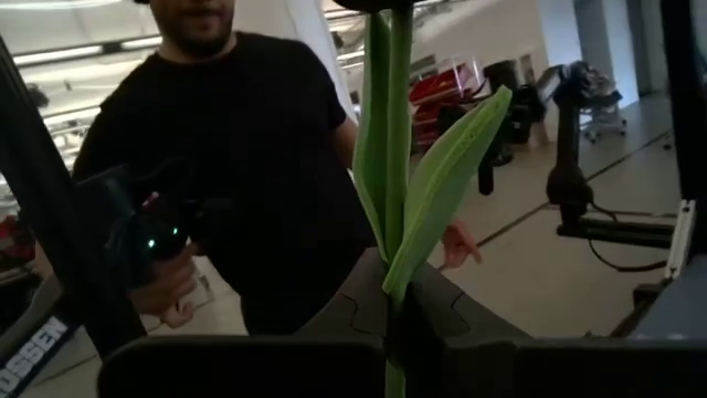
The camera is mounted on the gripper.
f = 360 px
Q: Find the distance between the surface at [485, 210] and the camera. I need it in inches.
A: Approx. 141.3 in.
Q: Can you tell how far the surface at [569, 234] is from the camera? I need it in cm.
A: Approx. 89.2 cm.
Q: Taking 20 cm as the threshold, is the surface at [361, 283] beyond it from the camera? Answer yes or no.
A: No.
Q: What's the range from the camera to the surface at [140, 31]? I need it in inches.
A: Approx. 119.1 in.
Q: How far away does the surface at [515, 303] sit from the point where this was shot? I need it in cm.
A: Approx. 209.9 cm.
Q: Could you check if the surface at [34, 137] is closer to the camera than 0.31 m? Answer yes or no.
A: Yes.
